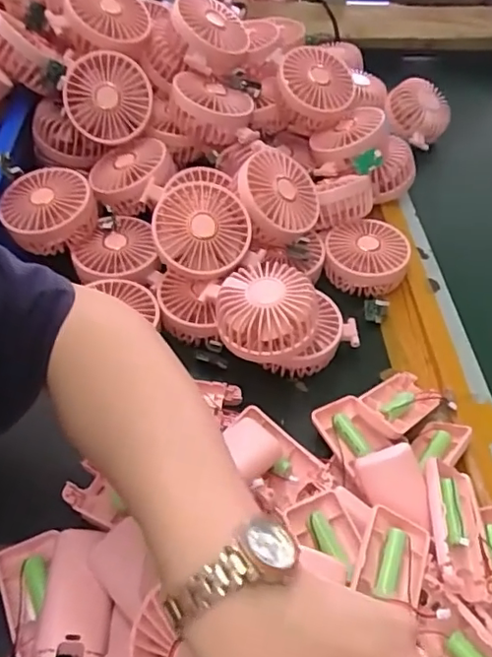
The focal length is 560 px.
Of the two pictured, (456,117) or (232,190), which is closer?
(232,190)

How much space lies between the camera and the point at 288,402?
51.9cm

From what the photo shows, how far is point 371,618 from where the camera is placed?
0.805 feet

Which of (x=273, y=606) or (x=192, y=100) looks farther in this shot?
(x=192, y=100)

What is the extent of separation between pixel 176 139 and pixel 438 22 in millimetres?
571

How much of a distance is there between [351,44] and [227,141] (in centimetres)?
38.6

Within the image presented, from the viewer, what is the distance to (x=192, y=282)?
52.9 cm

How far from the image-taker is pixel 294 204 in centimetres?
54.6

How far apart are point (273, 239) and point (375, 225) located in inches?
4.92

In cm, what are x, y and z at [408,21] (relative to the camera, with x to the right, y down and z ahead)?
(26.6, -50.1, 91.7)

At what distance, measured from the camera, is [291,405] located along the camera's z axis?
518mm

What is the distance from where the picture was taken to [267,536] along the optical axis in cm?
24.6

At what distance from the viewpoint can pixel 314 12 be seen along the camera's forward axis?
36.06 inches

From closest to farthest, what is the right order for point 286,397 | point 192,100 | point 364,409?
point 364,409 < point 286,397 < point 192,100

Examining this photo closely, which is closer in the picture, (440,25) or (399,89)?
(399,89)

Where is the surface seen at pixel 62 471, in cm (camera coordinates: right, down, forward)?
(-21.0, 16.4, 65.2)

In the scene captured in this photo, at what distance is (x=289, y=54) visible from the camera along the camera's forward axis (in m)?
0.627

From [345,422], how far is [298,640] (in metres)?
0.256

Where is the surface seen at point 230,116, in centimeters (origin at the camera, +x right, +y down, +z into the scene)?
(-1.5, -22.0, 59.0)

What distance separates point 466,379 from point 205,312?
25.4 cm

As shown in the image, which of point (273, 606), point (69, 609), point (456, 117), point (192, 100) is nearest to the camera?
point (273, 606)

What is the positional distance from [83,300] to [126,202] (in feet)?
0.854

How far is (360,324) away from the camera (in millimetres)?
554
